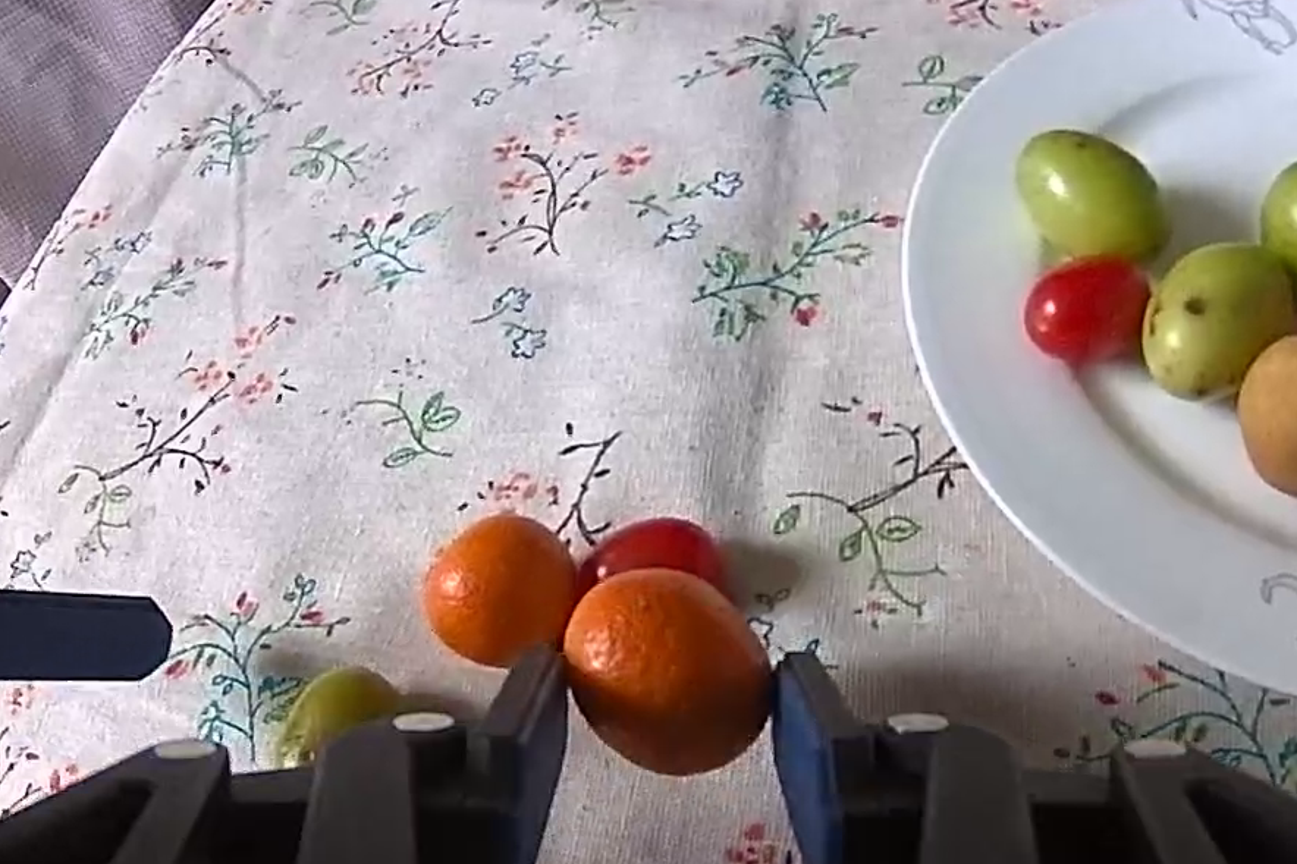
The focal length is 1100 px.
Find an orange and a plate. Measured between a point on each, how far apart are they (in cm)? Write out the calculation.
Orange: pixel (665, 660), depth ~ 14.1 cm
Plate: pixel (1121, 481), depth ~ 19.3 cm
Difference across the image ~ 8.8 cm
Depth difference = 19.3 - 14.1 = 5.2 cm
Distance = sqrt(difference across the image**2 + depth difference**2) = sqrt(8.8**2 + 5.2**2) = 10.2 cm
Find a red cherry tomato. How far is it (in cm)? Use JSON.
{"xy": [1082, 316], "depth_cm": 20.2}
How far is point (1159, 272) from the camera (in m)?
0.224
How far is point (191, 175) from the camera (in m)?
0.358
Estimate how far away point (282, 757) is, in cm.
20.8
